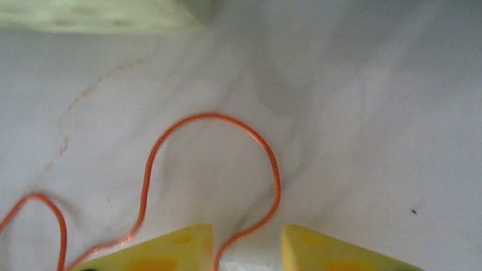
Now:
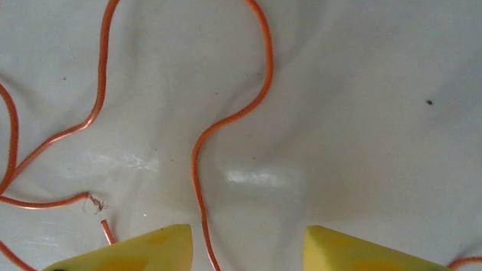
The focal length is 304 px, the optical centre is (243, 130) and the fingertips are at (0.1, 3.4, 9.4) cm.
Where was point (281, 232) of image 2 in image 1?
out of view
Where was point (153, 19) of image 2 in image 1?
[184, 154]
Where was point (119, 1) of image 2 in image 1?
[165, 140]
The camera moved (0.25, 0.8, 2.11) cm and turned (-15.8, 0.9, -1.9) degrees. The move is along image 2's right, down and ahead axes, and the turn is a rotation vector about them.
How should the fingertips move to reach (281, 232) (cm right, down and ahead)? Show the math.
Match in image 1: out of view, so can't triangulate
Depth by eye ≈ 10.2 cm
Right of the camera = (x - centre x) * depth / focal length = (281 - 243) * 10.2 / 304 = 1.3 cm
Down from the camera = (y - centre y) * depth / focal length = (232 - 130) * 10.2 / 304 = 3.4 cm
Offset = (right, down, depth) - fingertips = (1.3, 3.4, 10.2) - (0.1, 3.4, 9.4) = (1.2, 0.0, 0.8) cm
Between the fingers? maybe
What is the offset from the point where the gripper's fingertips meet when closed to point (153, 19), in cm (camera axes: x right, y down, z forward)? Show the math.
Match in image 1: (184, 154)
Lens distortion: small
Without the rotation = (184, 154) rotated by (15.8, -0.9, 1.9) degrees = (179, 67)
Shift in y = 67 - 19 = 48 px
Pixels from centre = 67 - 130 = -63 px
Depth = (focal length * move down - pixels from centre * move ahead) / shift = (304 * 0.8 - (-63) * 2.11) / 48 = (243.2 - (-132.93)) / 48 = 376.13 / 48 = 7.8 cm
Right of the camera = (x - centre x) * depth / focal length = (153 - 243) * 7.8 / 304 = -2.3 cm
Down from the camera = (y - centre y) * depth / focal length = (19 - 130) * 7.8 / 304 = -2.8 cm
Offset = (right, down, depth) - fingertips = (-2.3, -2.8, 7.8) - (0.1, 3.4, 9.4) = (-2.4, -6.2, -1.6) cm
Between the fingers? no
